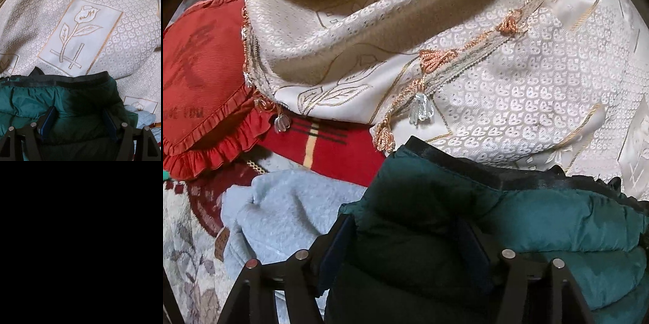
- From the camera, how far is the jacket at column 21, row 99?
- 4 inches
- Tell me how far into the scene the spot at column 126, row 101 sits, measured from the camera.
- 7 inches
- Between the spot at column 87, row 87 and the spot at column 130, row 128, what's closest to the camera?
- The spot at column 130, row 128
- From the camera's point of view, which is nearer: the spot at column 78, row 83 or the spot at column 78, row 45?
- The spot at column 78, row 83
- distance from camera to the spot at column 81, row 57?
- 6 inches
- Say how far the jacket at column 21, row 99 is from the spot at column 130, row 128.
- 6 inches
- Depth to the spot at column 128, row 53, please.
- 5 inches
